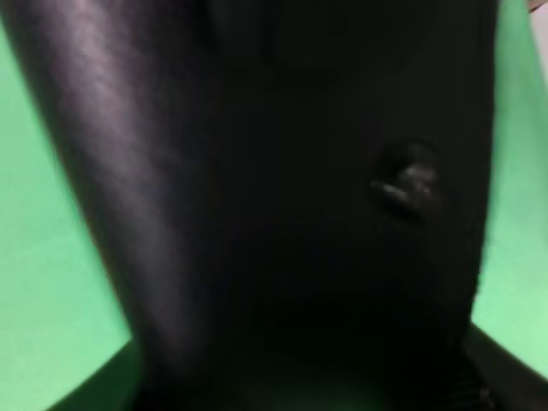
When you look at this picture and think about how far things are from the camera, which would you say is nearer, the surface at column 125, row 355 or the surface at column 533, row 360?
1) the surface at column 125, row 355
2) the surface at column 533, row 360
1
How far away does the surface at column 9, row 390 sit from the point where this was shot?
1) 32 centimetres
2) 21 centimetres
1
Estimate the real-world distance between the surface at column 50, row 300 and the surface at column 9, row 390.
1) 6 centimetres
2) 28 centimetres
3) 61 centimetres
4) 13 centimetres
1
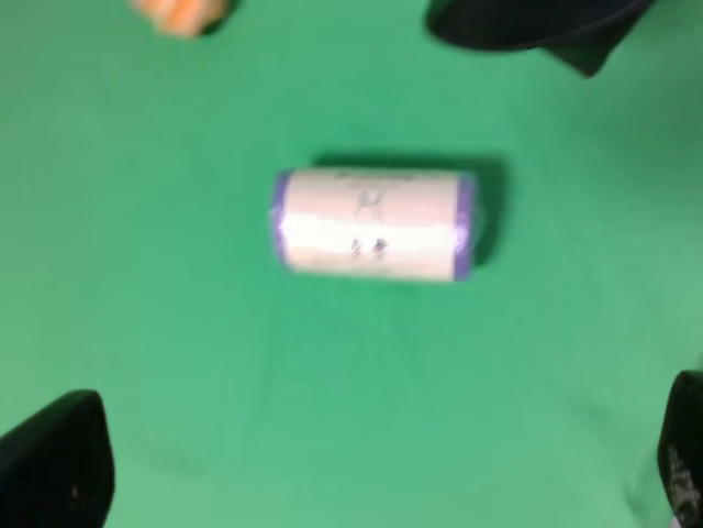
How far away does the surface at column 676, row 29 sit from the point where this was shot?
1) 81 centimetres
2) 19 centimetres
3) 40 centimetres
3
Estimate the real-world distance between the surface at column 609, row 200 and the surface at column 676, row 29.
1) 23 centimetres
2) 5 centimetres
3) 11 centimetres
3
